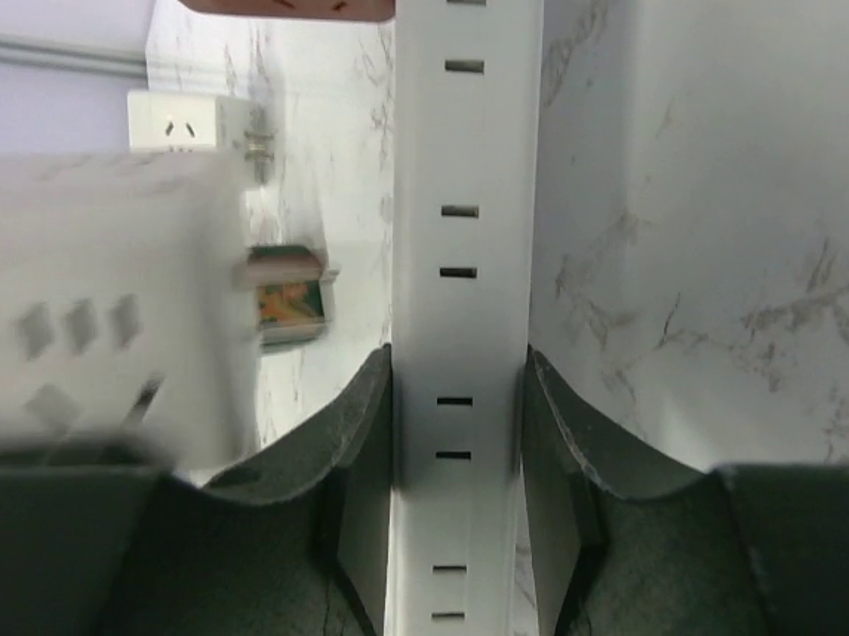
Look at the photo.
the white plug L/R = Left.
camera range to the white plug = 13.8 inches.
